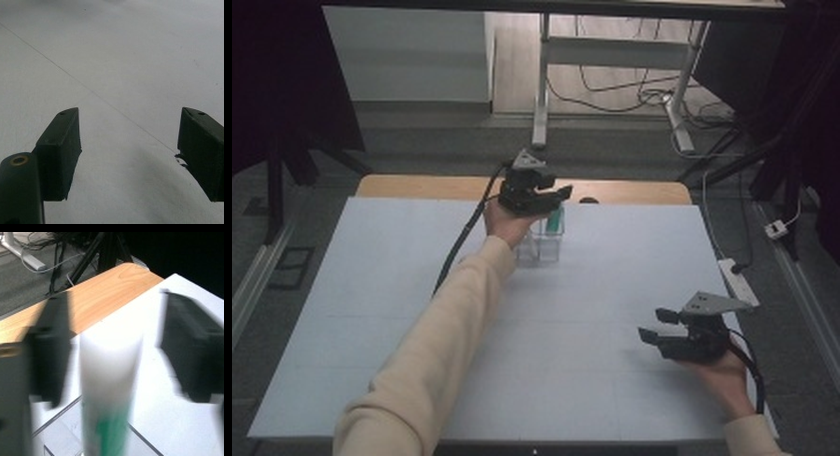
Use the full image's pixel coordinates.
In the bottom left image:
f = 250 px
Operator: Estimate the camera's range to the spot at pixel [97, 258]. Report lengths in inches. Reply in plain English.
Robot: The spot at pixel [97, 258] sits 58.4 inches from the camera.
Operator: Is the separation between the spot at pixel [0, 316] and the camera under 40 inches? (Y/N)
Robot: N.
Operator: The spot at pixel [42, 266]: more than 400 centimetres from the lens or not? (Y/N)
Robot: N.
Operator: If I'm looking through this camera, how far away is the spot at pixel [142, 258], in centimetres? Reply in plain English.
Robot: In this image, the depth of the spot at pixel [142, 258] is roughly 123.6 centimetres.
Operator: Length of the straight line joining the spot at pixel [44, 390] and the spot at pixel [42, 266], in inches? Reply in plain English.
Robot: The real-world distance between the spot at pixel [44, 390] and the spot at pixel [42, 266] is approximately 60.0 inches.
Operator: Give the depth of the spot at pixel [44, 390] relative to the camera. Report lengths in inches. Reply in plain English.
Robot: Measured from the camera, the spot at pixel [44, 390] is 3.4 inches away.
